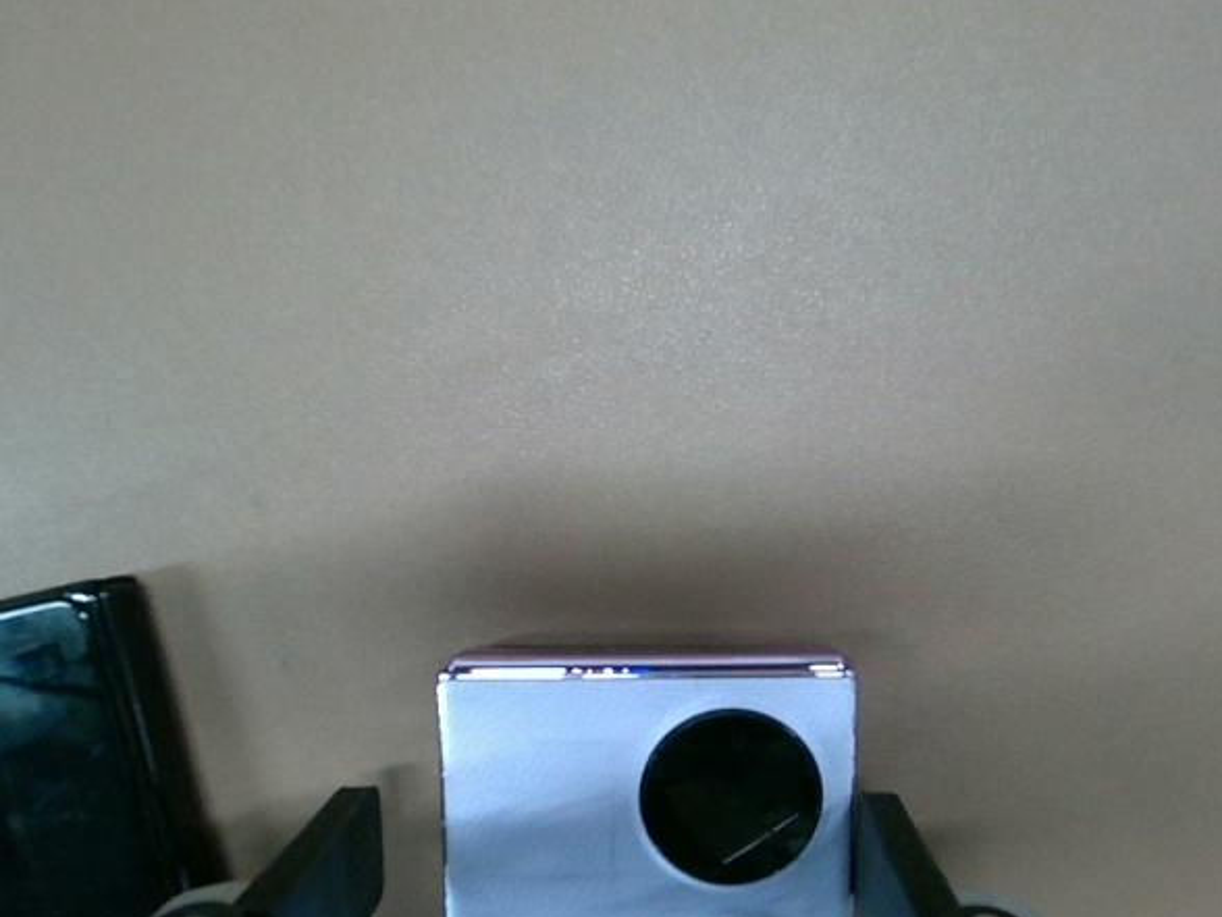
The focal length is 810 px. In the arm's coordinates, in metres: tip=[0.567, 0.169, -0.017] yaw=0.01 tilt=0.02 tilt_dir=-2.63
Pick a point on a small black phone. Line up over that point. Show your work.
Small black phone: pixel (104, 826)
Spot straight below the gripper: (621, 808)
Error right in the image ≈ -0.094 m
Error up in the image ≈ 0.006 m (as if seen from straight overhead; perspective puts the point's pixel below the landing spot)
Image right, in the arm's axes = (cos(yaw), sin(yaw)) = (cos(0.01), sin(0.01)) = (1.000, 0.010)
Image up, in the arm's axes = (-sin(yaw), cos(yaw)) = (-0.010, 1.000)
Move = error right × image right + error up × image up = -0.094 × (1.000, 0.010) + 0.006 × (-0.010, 1.000) = (-0.094, 0.005) m
New position = tip + move = (0.567, 0.169) + (-0.094, 0.005) = (0.473, 0.174) m
Distance to move = √((-0.094)² + 0.005²) = 0.094 m
Already lined up (within 0.02 m)? 0.094 ≥ 0.02, so no
